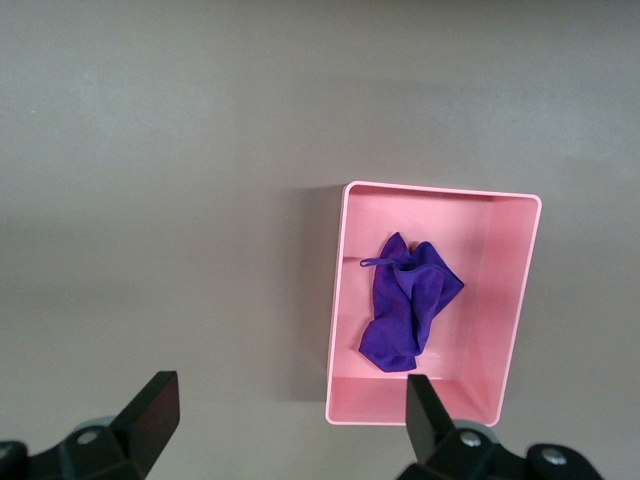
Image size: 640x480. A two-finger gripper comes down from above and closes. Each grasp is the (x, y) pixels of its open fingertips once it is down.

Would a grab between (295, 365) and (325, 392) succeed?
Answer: No

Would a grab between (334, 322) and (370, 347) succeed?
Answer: No

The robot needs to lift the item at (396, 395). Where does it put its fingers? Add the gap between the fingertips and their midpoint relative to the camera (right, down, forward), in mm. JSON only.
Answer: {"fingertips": [[314, 391], [339, 376]], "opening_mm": 41, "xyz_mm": [6, 198, 536]}

